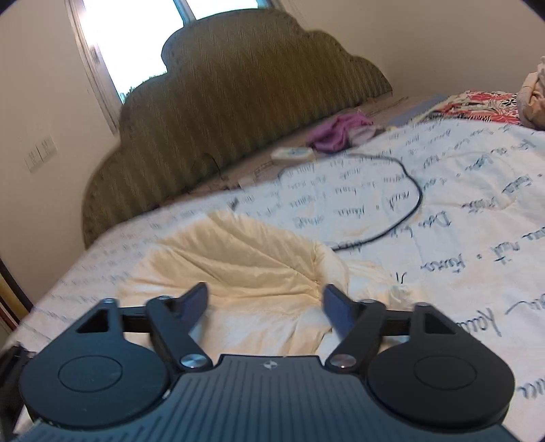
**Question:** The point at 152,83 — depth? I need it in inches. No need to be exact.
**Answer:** About 35 inches.

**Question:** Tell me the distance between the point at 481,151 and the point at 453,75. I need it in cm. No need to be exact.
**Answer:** About 156 centimetres.

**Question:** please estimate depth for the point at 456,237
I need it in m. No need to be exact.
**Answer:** That's 0.19 metres.

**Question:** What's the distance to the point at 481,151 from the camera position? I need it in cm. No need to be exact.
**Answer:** Estimated at 23 centimetres.

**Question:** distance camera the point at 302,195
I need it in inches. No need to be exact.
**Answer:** Looks like 17 inches.

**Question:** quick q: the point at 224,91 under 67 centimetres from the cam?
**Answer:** no

